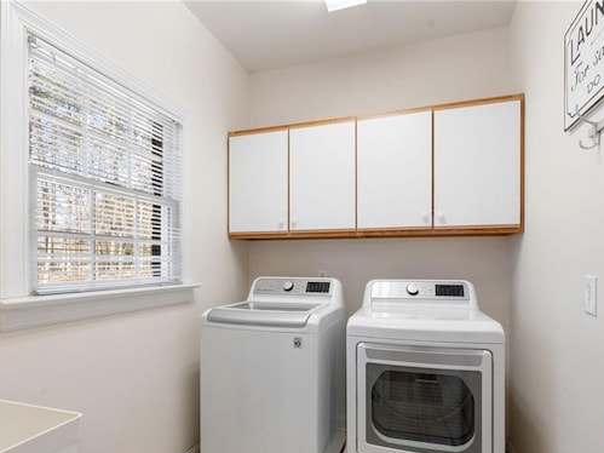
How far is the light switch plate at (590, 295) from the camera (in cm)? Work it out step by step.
Edge pixels: (590, 275), (590, 316)
Physical span: about 13.4 cm
Span in pixels = 316 - 275 = 41 px
Focal length: about 360 px
Distance from the camera = focal length * physical span / span in pixels = 360 * 13.4 / 41 = 117.7 cm
